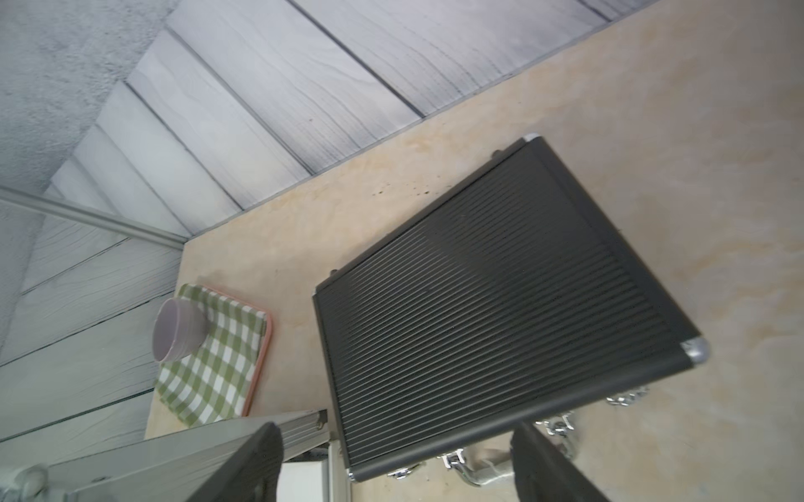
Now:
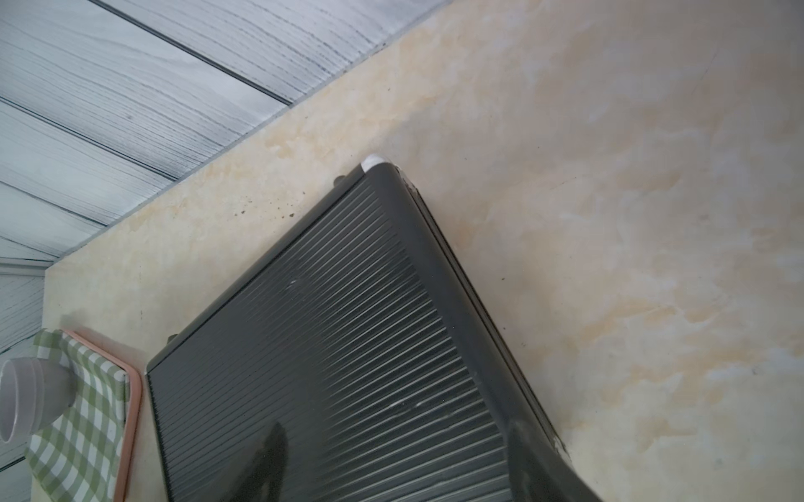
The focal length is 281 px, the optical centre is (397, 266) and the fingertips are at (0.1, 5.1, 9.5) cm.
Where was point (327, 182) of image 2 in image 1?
[463, 166]
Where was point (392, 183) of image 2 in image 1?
[549, 149]
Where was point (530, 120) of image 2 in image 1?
[643, 120]
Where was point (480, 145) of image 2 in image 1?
[600, 138]
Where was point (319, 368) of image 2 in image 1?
[484, 277]
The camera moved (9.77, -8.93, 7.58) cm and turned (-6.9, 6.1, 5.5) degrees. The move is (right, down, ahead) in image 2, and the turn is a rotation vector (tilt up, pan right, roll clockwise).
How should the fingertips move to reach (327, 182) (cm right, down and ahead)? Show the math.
Match in image 1: (463, 166)
Lens distortion: small
With the camera's turn undone = (463, 166) rotated by (6.9, -6.1, -5.5) degrees = (423, 123)
Parallax in x = 423 − 327 = 96 px
Pixels from centre = 423 − 397 = 26 px
Depth = (focal length × move right − pixels from centre × move ahead) ÷ parallax = (281 × 9.77 − 26 × 7.58) ÷ 96 = (2745.37 − 197.08) ÷ 96 = 2548.29 ÷ 96 = 26.5 cm
Right of the camera ≈ -6.6 cm
Down from the camera ≈ -7.5 cm
From the fingertips = (right, down, depth) − fingertips = (-6.6, -7.5, 26.5) − (0.1, 5.1, 9.5) = (-6.7, -12.6, 17.0) cm
Between the fingers? no
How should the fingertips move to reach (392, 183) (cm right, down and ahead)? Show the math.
Match in image 1: (549, 149)
Lens distortion: small
With the camera's turn undone = (549, 149) rotated by (6.9, -6.1, -5.5) degrees = (507, 101)
Parallax in x = 507 − 392 = 115 px
Pixels from centre = 507 − 397 = 110 px
Depth = (focal length × move right − pixels from centre × move ahead) ÷ parallax = (281 × 9.77 − 110 × 7.58) ÷ 115 = (2745.37 − 833.8) ÷ 115 = 1911.57 ÷ 115 = 16.6 cm
Right of the camera ≈ -0.3 cm
Down from the camera ≈ -4.6 cm
From the fingertips = (right, down, depth) − fingertips = (-0.3, -4.6, 16.6) − (0.1, 5.1, 9.5) = (-0.4, -9.7, 7.1) cm
Between the fingers? no
